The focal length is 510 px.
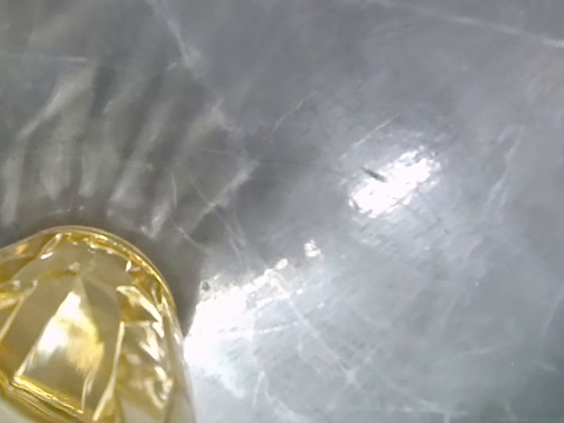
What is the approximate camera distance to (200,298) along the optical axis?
15.0cm

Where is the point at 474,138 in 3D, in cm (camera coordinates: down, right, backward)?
(-1.8, 4.7, -14.6)

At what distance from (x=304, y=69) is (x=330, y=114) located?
0.013 meters

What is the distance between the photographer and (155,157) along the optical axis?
0.446 feet

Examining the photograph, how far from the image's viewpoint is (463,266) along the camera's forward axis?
157 millimetres

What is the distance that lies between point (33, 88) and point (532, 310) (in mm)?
148

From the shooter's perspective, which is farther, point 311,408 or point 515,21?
point 311,408

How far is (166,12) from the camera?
0.125 meters

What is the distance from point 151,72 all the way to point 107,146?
22 mm

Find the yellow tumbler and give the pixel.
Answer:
(44, 364)

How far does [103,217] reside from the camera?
5.47 inches

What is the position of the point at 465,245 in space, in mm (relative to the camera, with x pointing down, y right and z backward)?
(8, 47, -155)

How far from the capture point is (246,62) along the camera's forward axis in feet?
0.434

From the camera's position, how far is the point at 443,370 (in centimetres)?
16.6

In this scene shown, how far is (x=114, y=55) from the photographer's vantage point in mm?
127

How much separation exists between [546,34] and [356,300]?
7.8cm

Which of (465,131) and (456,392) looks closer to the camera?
(465,131)

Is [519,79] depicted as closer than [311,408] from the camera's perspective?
Yes
